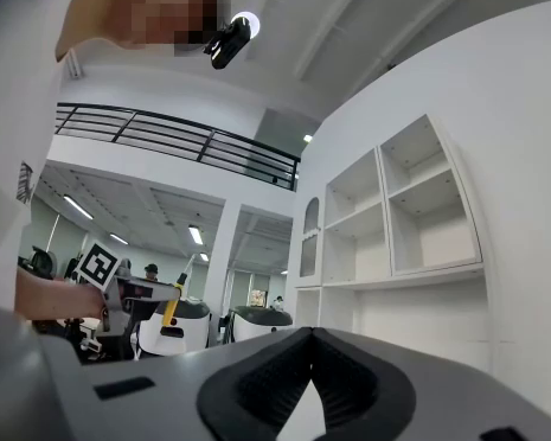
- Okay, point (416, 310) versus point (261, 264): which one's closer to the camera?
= point (416, 310)
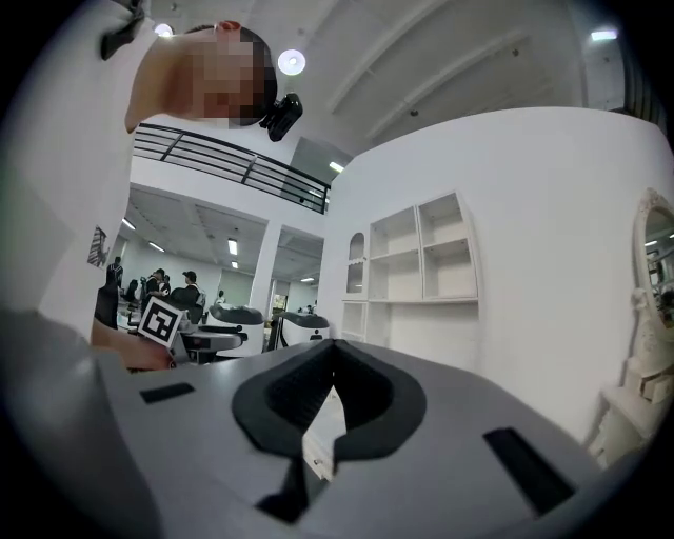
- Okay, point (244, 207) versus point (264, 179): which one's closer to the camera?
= point (244, 207)
